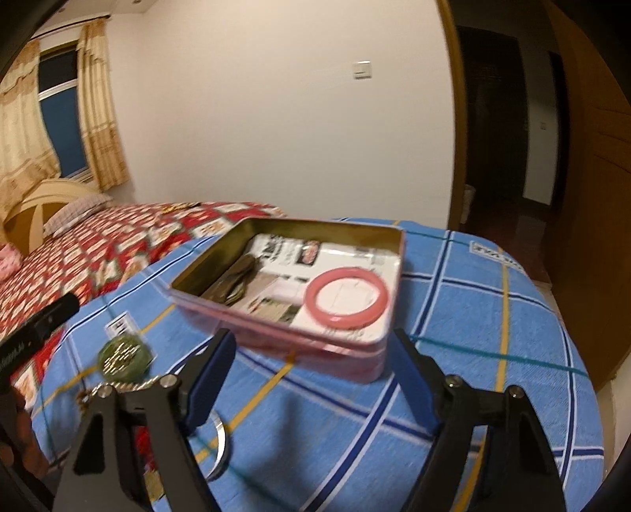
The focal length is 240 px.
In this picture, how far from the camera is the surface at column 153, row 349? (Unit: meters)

approximately 0.198 meters

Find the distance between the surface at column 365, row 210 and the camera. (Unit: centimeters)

approximately 133.6 centimeters

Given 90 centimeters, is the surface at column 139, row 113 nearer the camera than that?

nope

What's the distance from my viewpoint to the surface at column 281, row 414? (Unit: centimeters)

approximately 14.4 centimeters

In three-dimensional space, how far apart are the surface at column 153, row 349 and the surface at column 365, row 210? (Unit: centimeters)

approximately 130.6 centimeters

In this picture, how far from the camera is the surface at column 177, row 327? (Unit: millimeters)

approximately 224 millimeters

